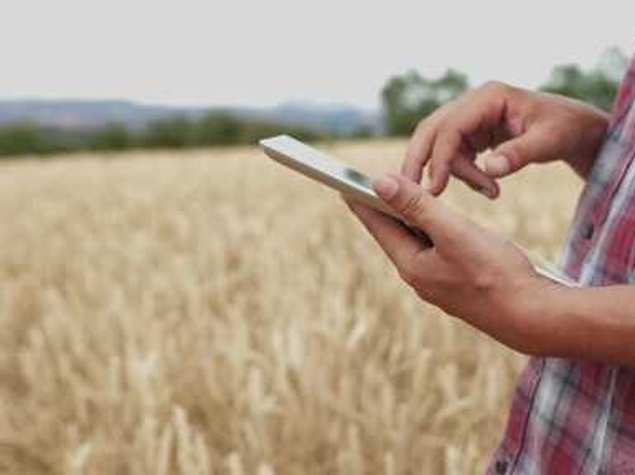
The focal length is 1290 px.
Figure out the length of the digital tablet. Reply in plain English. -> The estimated length of the digital tablet is 230 mm.
